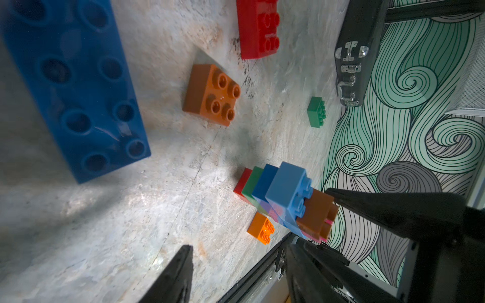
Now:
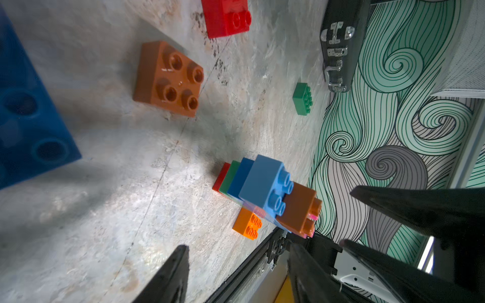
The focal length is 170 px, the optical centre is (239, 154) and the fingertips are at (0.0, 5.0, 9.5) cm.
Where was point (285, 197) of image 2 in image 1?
[305, 201]
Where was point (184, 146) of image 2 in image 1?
[215, 151]
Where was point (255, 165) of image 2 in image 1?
[280, 170]
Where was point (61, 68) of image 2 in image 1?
[138, 85]
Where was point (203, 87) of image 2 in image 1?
[237, 101]
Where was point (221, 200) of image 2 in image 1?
[239, 203]
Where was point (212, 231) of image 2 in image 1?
[230, 232]
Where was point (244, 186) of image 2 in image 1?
[270, 188]
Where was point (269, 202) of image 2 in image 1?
[293, 203]
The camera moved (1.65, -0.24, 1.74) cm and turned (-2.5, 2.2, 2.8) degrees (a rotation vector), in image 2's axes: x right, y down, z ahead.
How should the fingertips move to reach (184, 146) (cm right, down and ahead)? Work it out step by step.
In image 1: (215, 151)
Lens distortion: small
With the camera's turn undone = (215, 151) rotated by (2.5, -2.2, -2.8) degrees = (208, 145)
Parallax in x = 208 - 184 = 24 px
Pixels from centre = 208 - 239 = -31 px
Depth = (focal length * move right - pixels from centre * move ahead) / parallax = (170 * 1.65 - (-31) * 1.74) / 24 = (280.5 - (-53.94)) / 24 = 334.44 / 24 = 13.9 cm
Right of the camera = (x - centre x) * depth / focal length = (184 - 239) * 13.9 / 170 = -4.5 cm
Down from the camera = (y - centre y) * depth / focal length = (146 - 154) * 13.9 / 170 = -0.7 cm
From the fingertips = (right, down, depth) - fingertips = (-4.5, -0.7, 13.9) - (0.0, 5.0, 9.5) = (-4.5, -5.7, 4.4) cm
Between the fingers? no
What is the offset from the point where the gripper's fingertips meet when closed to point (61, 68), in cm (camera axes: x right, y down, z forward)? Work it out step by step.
In image 1: (138, 85)
Lens distortion: small
With the camera's turn undone = (138, 85) rotated by (2.5, -2.2, -2.8) degrees = (123, 80)
Parallax in x = 123 - 61 = 62 px
Pixels from centre = 123 - 239 = -116 px
Depth = (focal length * move right - pixels from centre * move ahead) / parallax = (170 * 1.65 - (-116) * 1.74) / 62 = (280.5 - (-201.84)) / 62 = 482.34 / 62 = 7.8 cm
Right of the camera ~ -8.1 cm
Down from the camera ~ -3.7 cm
From the fingertips = (right, down, depth) - fingertips = (-8.1, -3.7, 7.8) - (0.0, 5.0, 9.5) = (-8.1, -8.7, -1.7) cm
Between the fingers? no
